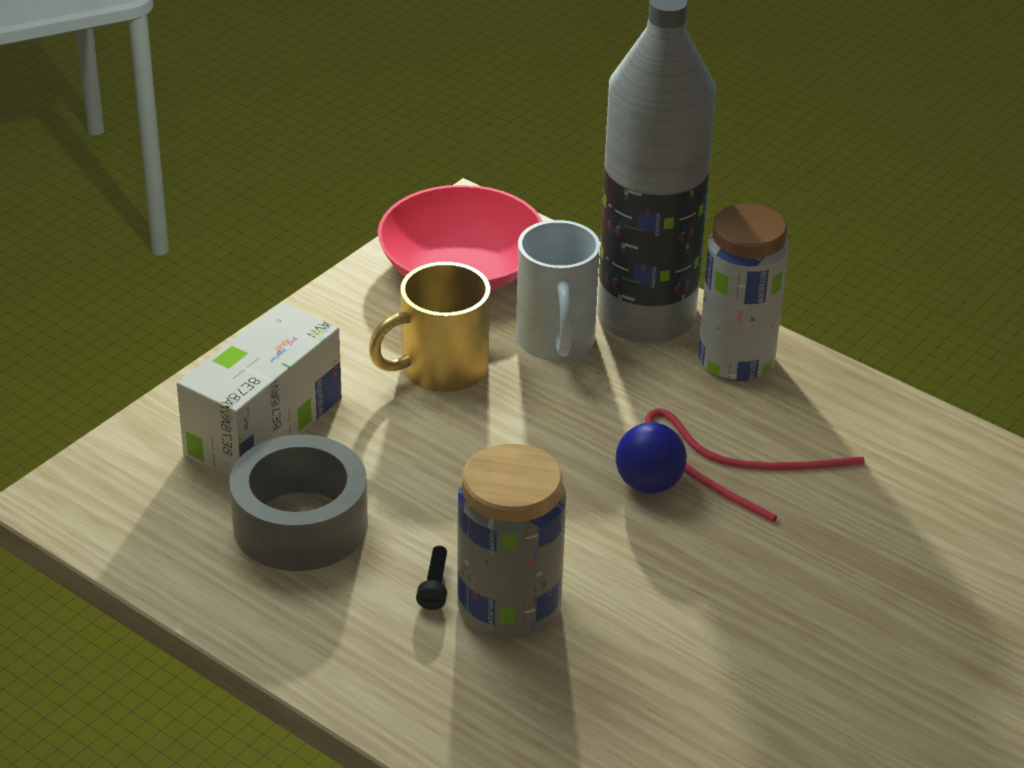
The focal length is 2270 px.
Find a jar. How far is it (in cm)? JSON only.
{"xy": [743, 292], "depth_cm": 186.6}
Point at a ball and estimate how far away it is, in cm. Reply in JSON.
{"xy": [651, 458], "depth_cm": 178.2}
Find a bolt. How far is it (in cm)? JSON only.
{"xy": [434, 586], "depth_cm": 170.0}
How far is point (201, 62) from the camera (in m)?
4.095
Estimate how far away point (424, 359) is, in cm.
189.7
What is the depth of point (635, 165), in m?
1.862
